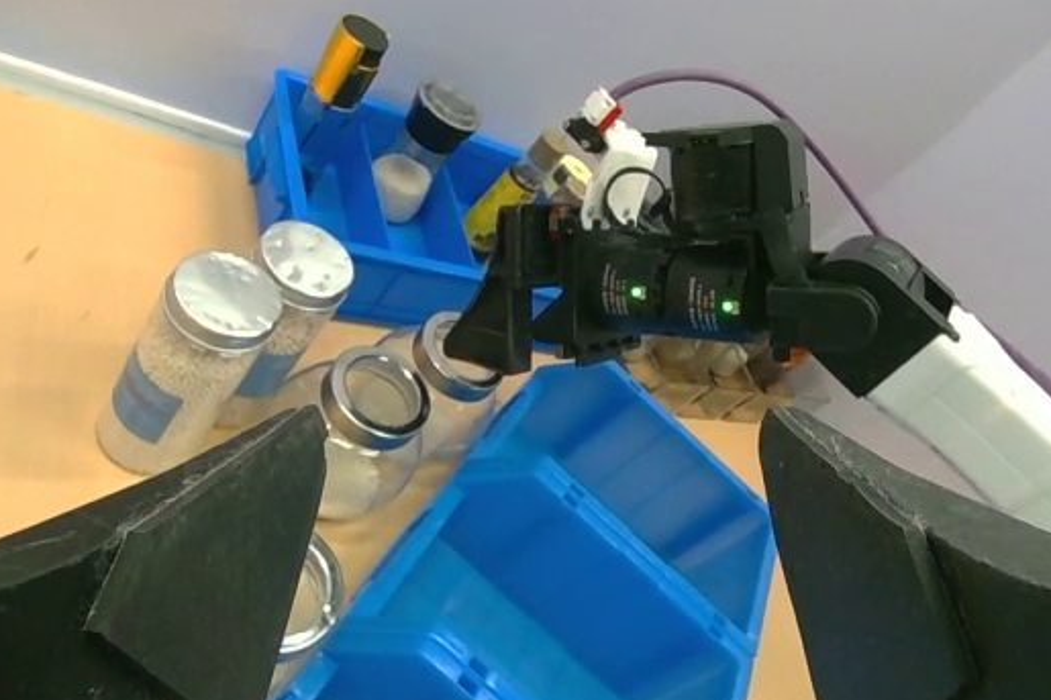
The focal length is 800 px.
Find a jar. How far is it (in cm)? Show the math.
Position in the image: (211, 323)
Endpoints: (139, 341), (236, 389)
Size in the image = sqrt((236 - 139)**2 + (389 - 341)**2) = 108 px
Real size ~ 5.5 cm
Depth = focal length * real size / size in the image = 800 * 5.5 / 108 = 40.7 cm
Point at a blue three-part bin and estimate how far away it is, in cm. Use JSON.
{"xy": [547, 647], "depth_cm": 58.2}
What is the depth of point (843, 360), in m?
0.41
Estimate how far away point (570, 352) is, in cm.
48.6
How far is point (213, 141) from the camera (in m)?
0.71
